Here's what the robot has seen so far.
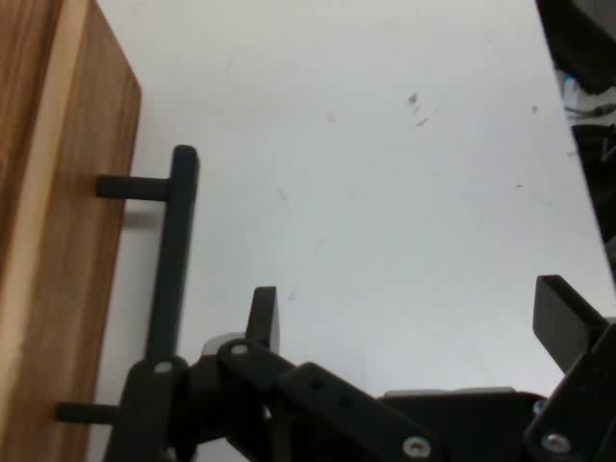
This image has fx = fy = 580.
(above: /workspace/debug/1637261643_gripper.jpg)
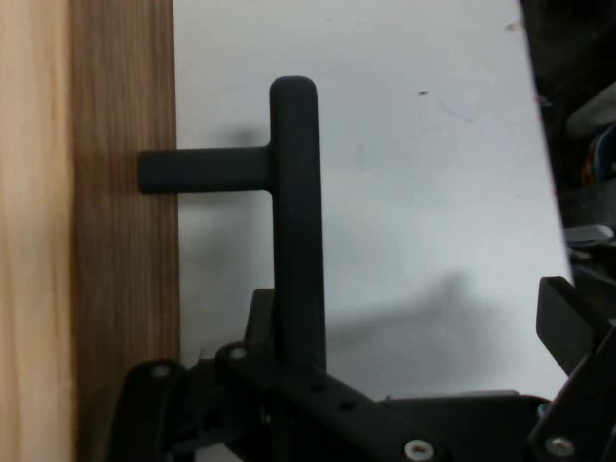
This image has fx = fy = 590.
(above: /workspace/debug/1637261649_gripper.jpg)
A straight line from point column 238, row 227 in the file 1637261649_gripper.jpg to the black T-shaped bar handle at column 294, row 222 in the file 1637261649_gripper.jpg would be 3 inches long.
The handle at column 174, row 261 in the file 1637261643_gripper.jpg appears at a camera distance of 12 inches.
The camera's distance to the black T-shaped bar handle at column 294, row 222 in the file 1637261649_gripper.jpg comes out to 6 inches.
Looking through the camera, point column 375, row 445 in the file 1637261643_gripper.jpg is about 4 inches away.
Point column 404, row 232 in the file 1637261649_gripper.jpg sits 9 inches from the camera.
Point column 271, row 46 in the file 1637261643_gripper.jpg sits 17 inches from the camera.
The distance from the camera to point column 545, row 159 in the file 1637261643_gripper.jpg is 16 inches.
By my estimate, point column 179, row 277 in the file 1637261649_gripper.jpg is 9 inches from the camera.
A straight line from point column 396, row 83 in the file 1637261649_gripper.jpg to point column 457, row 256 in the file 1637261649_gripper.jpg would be 3 inches long.
